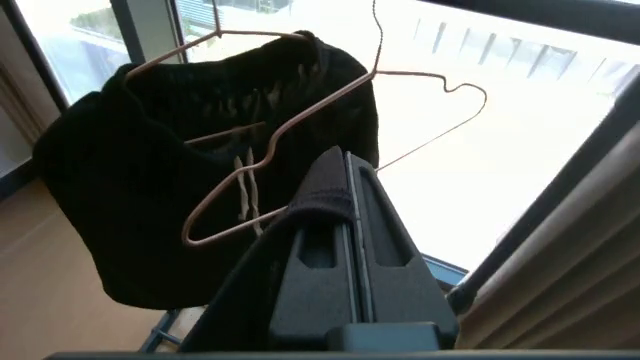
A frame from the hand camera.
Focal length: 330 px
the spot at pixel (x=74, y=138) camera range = 13.0 inches
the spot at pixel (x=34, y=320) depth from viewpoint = 43.8 inches
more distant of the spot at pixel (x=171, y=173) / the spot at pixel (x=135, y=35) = the spot at pixel (x=135, y=35)
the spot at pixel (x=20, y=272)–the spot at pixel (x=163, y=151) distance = 52.4 inches
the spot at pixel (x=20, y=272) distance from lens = 47.7 inches
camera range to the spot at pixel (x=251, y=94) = 16.7 inches
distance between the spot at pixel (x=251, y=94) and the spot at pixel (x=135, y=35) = 34.6 inches
